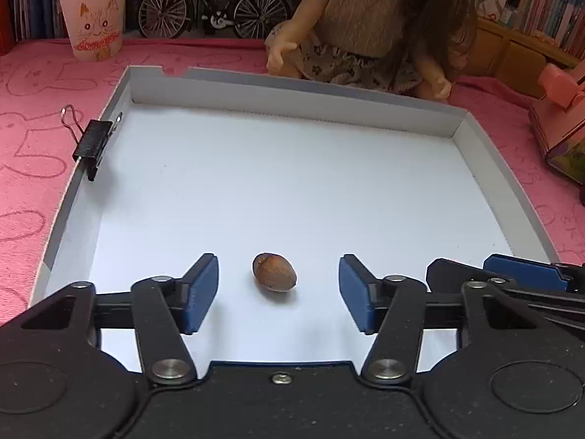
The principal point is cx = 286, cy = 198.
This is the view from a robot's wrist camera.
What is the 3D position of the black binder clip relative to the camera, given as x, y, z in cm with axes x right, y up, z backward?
(-10.8, 1.4, -19.0)
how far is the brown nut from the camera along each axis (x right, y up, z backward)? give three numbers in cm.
(-0.4, -5.0, -18.0)
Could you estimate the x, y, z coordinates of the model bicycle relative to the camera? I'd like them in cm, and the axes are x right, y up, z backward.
(-6.9, 16.9, -38.2)
